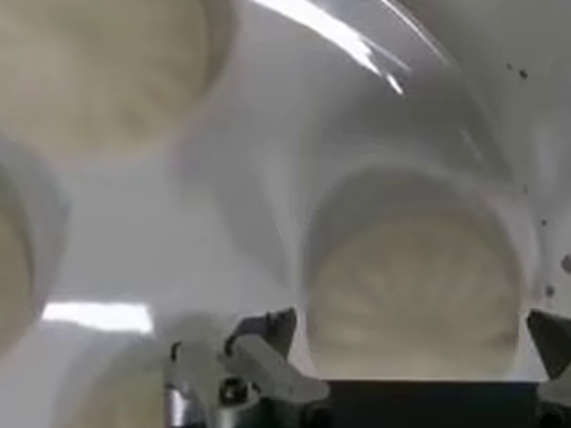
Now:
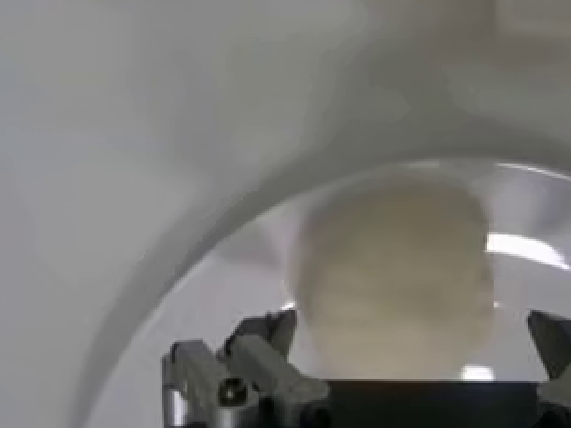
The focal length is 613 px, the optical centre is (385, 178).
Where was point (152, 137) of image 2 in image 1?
out of view
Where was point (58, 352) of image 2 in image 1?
out of view
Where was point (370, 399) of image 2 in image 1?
on the gripper
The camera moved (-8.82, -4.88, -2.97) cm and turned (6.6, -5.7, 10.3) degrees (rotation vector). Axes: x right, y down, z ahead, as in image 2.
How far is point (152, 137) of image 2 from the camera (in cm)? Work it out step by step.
Match in image 1: out of view, so can't triangulate
Estimated depth: about 27.0 cm
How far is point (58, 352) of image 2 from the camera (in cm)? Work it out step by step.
Match in image 1: out of view, so can't triangulate
Estimated depth: about 25.5 cm
